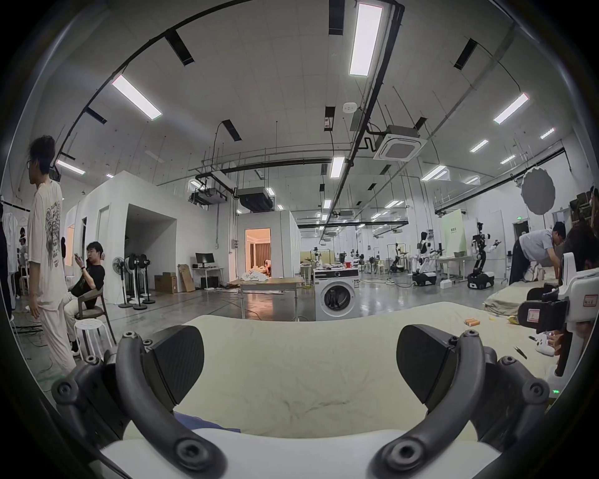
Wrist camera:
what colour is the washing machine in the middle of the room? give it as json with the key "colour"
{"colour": "white"}
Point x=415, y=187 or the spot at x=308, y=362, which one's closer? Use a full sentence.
Between the spot at x=308, y=362 and point x=415, y=187, the one that comes first in depth is the spot at x=308, y=362.
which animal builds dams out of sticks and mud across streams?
a beaver
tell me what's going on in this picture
a fisheye view from a robot with two black gripper parts over a cloth-covered table, looking out at a big bright workshop with a few people, some robots and a front-loading machine.
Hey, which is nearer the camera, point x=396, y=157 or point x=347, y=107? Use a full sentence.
Out of point x=396, y=157 and point x=347, y=107, closest to the camera is point x=347, y=107.
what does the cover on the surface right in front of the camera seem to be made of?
fabric
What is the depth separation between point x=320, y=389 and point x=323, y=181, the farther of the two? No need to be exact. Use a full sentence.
Relative to point x=320, y=389, point x=323, y=181 is further back by 29 ft.
